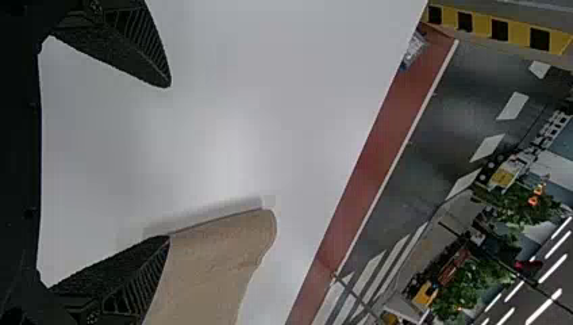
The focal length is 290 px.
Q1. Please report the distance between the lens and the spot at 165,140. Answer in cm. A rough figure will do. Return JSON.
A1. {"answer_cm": 26}

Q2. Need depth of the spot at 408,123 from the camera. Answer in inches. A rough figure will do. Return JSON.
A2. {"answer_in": 106}

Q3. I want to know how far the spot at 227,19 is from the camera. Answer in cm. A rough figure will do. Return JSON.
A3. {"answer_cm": 24}

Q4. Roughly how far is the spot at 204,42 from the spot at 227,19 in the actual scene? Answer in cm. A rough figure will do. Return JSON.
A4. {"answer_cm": 3}

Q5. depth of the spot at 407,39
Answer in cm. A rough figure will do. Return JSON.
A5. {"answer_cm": 43}

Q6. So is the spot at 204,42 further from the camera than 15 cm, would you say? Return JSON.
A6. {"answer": true}

